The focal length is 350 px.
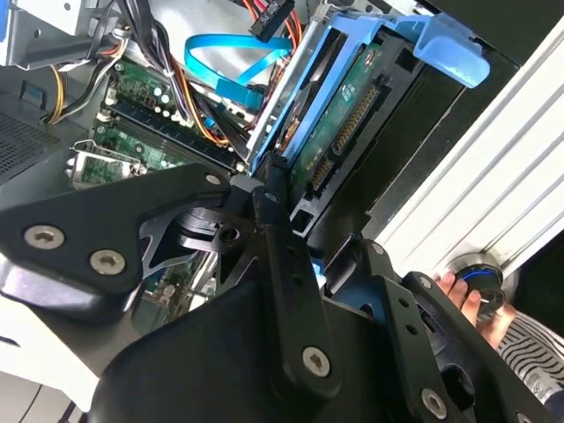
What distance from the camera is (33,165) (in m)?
0.30

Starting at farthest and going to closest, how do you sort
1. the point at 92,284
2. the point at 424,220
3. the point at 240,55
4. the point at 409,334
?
the point at 424,220 > the point at 240,55 > the point at 409,334 > the point at 92,284

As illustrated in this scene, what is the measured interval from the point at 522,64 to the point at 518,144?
0.24 metres

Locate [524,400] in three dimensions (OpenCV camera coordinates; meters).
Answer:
(0.059, 0.046, 0.083)

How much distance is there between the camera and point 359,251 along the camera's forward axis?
12.1 cm

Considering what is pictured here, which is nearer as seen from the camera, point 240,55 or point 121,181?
point 121,181

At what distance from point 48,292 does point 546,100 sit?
44.6cm

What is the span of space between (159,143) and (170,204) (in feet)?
0.98

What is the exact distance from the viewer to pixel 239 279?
0.10 m

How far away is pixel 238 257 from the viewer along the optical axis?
108 millimetres

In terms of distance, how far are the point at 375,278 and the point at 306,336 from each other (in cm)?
4.3

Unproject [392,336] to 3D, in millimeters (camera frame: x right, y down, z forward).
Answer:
(26, 29, 80)

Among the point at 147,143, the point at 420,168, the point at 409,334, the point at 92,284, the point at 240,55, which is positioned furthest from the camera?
the point at 147,143

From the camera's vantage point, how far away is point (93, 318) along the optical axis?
6.4 centimetres

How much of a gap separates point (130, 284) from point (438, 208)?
41.8 centimetres

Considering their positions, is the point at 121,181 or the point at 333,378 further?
the point at 121,181

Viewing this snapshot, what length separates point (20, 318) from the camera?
0.06m

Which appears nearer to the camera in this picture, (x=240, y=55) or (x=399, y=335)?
(x=399, y=335)

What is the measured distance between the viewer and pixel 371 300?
10.0cm

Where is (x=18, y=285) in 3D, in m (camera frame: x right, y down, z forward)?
(-0.046, 0.013, 0.060)

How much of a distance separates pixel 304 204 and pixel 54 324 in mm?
87

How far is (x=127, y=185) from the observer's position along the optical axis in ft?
0.29

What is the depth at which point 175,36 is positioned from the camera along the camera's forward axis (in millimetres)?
338
